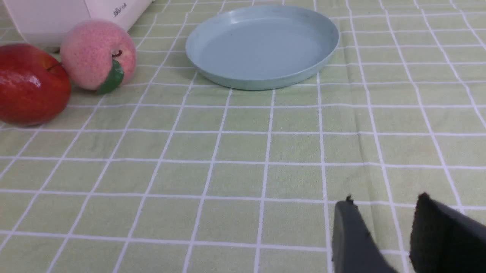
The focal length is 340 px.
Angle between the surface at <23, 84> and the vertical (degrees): 32 degrees
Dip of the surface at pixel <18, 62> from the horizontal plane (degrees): 36 degrees
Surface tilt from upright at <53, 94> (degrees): 5 degrees
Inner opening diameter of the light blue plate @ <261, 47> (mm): 176mm
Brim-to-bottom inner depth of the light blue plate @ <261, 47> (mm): 14mm
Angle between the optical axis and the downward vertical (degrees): 48 degrees
